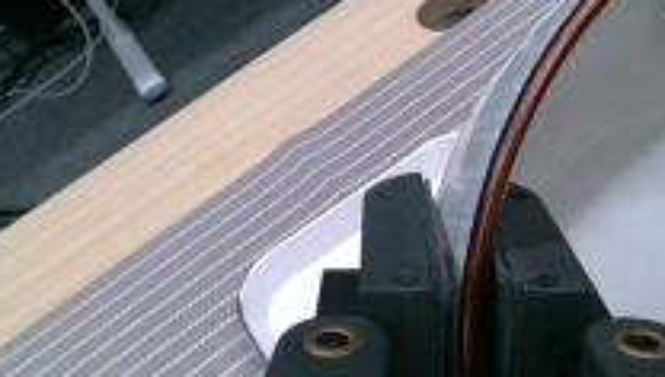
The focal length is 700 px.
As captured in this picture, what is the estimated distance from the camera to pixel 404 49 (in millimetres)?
447

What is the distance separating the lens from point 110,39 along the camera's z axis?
1998 mm

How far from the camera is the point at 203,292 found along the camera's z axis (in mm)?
363

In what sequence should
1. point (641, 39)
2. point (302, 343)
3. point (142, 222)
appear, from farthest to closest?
point (142, 222) → point (641, 39) → point (302, 343)

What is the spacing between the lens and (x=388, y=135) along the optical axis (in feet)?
1.299

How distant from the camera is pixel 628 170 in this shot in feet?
0.417

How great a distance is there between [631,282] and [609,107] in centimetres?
4.0

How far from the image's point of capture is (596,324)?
68mm

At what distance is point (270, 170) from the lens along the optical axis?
411 mm

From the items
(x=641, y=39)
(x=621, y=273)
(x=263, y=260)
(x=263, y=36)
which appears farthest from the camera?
(x=263, y=36)

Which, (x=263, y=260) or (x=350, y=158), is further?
(x=350, y=158)

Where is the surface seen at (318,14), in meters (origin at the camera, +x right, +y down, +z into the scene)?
(-0.033, -0.446, 1.797)

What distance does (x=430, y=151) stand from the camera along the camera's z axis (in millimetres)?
348

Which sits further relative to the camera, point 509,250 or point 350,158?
point 350,158

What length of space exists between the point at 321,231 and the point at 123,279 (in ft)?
0.405

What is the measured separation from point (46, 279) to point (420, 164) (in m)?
0.230

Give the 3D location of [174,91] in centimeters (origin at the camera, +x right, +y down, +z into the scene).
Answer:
(-38.9, -24.2, 177.0)

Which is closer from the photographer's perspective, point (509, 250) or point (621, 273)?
point (509, 250)

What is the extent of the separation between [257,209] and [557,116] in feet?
0.953

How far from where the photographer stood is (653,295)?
0.135 m

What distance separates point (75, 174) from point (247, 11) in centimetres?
63.9

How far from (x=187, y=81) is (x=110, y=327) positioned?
1.472 metres

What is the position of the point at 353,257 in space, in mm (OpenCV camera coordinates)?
(11, 33, 338)
